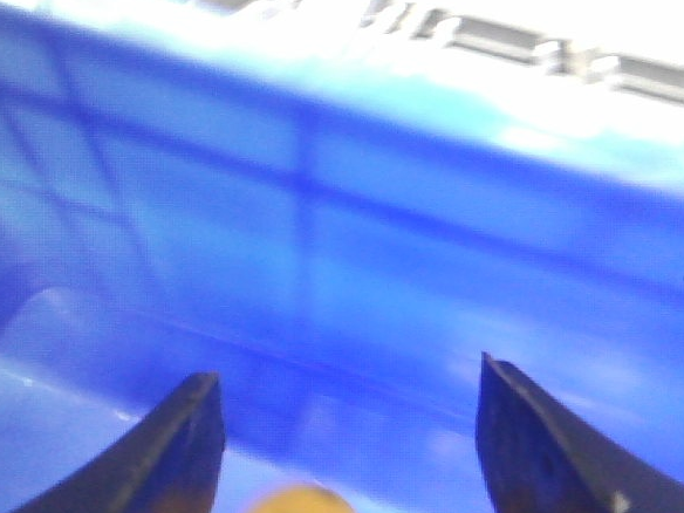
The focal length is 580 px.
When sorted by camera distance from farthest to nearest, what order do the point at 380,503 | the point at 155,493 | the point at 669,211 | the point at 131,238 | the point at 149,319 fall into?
1. the point at 149,319
2. the point at 380,503
3. the point at 131,238
4. the point at 669,211
5. the point at 155,493

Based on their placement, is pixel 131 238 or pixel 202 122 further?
pixel 131 238

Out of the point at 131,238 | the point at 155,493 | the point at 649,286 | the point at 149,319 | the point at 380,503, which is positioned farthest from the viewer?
the point at 149,319

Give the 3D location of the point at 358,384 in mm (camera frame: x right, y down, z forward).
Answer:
(7, 55, 248)

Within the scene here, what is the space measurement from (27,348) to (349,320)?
0.147 m

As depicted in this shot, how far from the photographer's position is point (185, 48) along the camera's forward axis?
0.129 meters

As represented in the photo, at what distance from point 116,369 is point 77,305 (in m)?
0.037

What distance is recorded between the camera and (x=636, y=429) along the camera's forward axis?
20.8 cm

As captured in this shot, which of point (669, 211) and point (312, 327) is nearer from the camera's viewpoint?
point (669, 211)

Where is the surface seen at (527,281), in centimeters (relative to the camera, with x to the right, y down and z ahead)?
(5.0, 0.7, 15.6)

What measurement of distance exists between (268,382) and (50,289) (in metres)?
0.108

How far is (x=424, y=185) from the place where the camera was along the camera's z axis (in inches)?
5.40

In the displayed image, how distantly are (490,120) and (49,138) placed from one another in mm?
126

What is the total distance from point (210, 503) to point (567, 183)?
96 mm

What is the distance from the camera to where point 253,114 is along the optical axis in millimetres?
135

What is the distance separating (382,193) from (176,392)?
0.229 ft

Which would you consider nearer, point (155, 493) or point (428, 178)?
point (155, 493)

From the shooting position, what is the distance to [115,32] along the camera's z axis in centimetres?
13.1

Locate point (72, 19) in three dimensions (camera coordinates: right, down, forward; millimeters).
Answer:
(-61, -54, 131)

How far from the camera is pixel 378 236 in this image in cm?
15.9

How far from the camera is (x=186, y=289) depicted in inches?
8.91

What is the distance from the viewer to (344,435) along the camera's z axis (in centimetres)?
24.4

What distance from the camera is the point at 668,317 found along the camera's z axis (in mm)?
151
